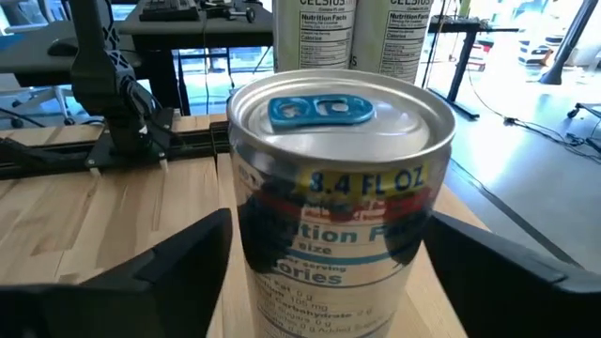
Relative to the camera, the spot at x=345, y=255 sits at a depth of 63 mm.
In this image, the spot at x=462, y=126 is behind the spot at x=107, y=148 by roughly 2192 mm.
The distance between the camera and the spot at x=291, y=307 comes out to 76 mm.
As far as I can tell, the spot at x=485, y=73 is 3609 mm from the camera.
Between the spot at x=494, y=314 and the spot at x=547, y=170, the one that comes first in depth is the spot at x=494, y=314.
